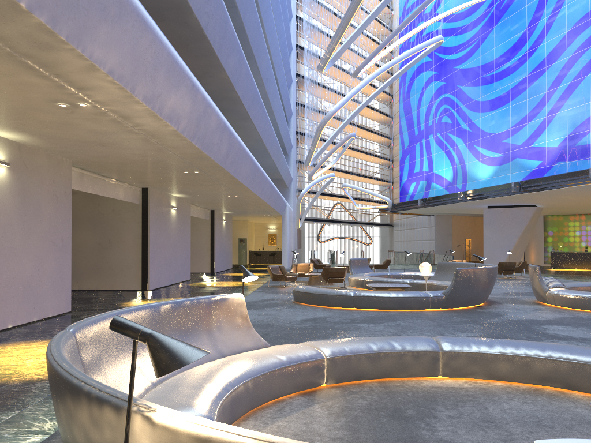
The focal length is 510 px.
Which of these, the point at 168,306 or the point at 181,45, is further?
the point at 181,45

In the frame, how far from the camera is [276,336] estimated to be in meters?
8.46

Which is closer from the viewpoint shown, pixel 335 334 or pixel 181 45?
pixel 335 334

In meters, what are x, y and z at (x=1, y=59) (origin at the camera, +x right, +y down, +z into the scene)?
(-3.07, -1.87, 5.33)

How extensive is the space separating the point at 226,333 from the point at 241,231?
35274mm

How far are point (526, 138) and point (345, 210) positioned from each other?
25.9 meters

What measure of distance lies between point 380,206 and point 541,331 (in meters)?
31.1

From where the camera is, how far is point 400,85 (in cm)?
4219

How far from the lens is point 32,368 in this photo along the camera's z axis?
6326 millimetres

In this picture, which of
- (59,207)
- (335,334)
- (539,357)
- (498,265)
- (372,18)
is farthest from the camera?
(498,265)

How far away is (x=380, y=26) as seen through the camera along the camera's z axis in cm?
5963

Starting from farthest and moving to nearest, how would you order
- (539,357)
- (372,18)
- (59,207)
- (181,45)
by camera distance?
1. (372,18)
2. (181,45)
3. (59,207)
4. (539,357)

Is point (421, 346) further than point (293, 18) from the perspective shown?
No

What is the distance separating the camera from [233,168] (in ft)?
45.7

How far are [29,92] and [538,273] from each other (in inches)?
464

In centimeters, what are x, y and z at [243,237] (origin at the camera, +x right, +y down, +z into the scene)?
(-412, -13, 4035)

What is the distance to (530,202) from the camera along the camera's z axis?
31.0m

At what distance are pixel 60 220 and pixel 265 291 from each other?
7364mm

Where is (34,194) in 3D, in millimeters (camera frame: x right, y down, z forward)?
(-5162, -889, 10132)

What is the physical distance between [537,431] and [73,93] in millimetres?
6341

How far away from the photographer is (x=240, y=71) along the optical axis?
1442 centimetres

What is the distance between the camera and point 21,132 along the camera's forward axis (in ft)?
28.7

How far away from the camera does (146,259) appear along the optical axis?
17.0 m
